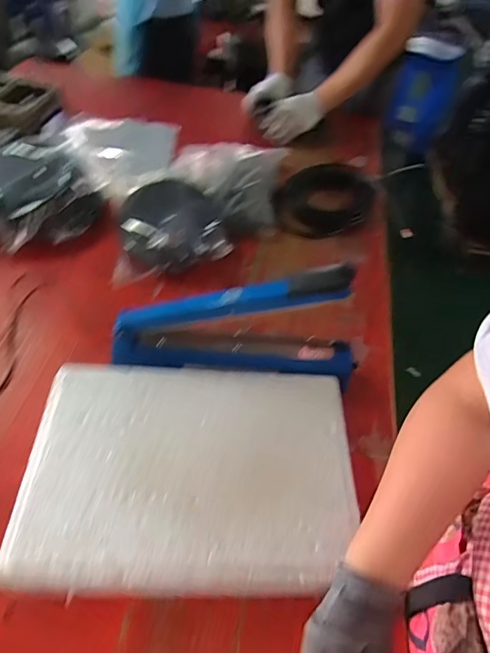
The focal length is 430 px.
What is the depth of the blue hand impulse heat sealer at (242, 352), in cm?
67.3
